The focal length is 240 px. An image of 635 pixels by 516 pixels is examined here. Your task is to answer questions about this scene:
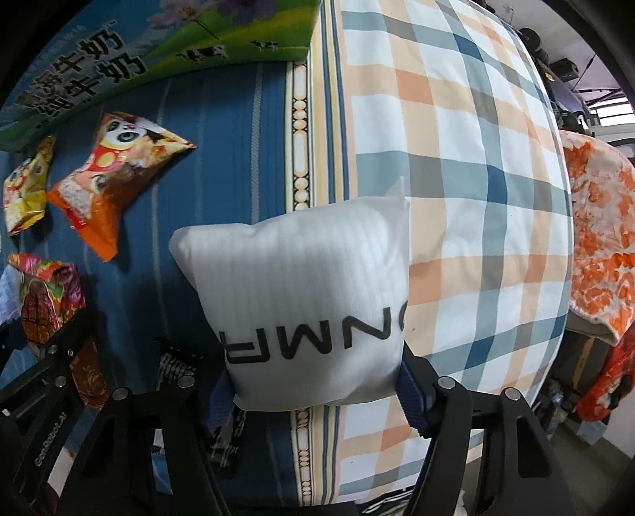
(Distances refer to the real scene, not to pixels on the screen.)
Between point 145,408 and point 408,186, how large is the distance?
0.152 m

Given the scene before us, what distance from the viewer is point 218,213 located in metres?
0.108

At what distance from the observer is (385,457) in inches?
5.61

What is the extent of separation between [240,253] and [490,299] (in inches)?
6.16

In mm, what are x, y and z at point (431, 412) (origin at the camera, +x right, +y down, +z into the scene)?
(38, 47, 64)

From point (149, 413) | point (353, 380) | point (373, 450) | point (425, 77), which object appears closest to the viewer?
point (149, 413)

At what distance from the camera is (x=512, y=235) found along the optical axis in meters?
0.130

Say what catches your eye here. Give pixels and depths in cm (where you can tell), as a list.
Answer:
- white pillow pouch (306, 306): 7.9 cm
- orange-and-white patterned fabric (595, 238)
- plaid sheet (457, 139): 11.5 cm

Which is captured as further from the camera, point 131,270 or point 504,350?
point 504,350

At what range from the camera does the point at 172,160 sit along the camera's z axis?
100 millimetres

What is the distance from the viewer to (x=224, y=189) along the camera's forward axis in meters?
0.107

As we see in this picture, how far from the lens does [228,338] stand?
8.2 centimetres

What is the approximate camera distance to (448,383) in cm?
7.2

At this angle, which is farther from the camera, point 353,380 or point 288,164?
point 288,164

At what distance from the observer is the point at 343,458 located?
0.137 m

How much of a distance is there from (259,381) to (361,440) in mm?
105

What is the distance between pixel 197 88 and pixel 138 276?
0.354 feet

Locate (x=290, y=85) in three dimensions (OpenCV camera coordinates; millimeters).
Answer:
(-13, -97, 102)
